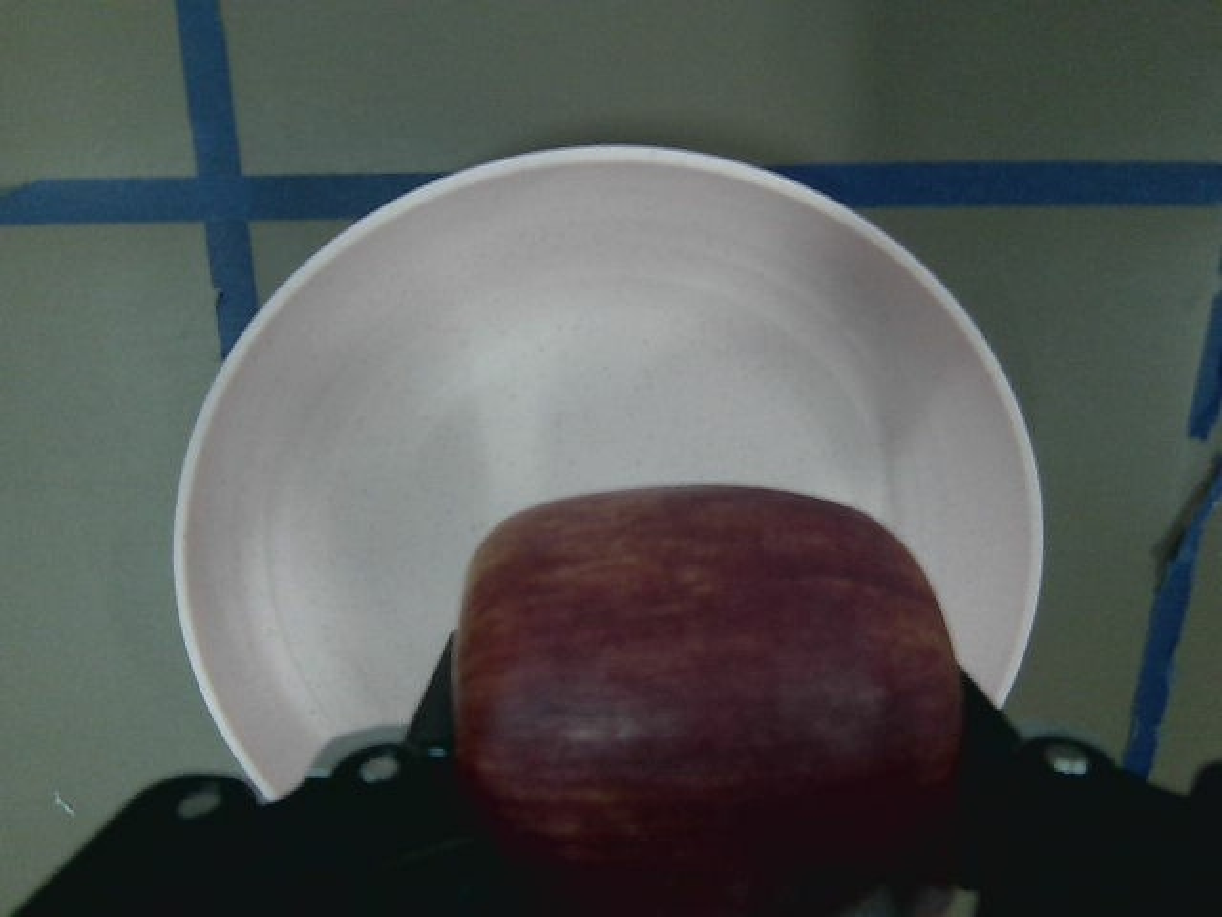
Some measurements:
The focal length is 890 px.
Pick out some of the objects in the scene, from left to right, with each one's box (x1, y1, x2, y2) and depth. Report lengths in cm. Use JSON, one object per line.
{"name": "blue tape", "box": [0, 162, 1222, 225], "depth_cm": 20.7}
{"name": "white plate", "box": [176, 147, 1043, 797], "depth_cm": 21.0}
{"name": "blue tape", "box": [176, 0, 258, 355], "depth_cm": 20.2}
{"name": "blue tape", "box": [1123, 464, 1222, 778], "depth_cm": 24.2}

